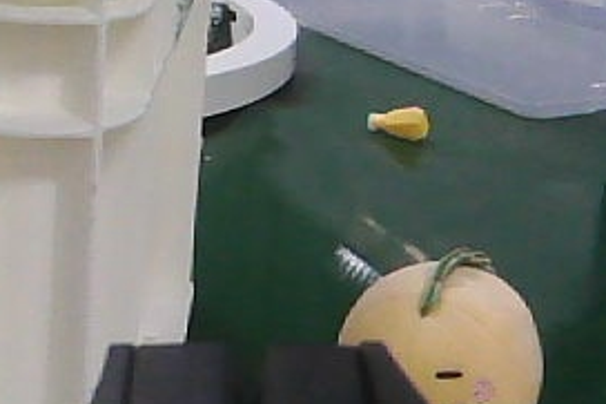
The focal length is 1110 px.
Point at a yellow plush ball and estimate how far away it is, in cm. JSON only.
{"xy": [457, 329], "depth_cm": 39.5}
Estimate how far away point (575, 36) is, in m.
0.895
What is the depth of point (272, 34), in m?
0.934
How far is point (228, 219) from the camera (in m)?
0.633
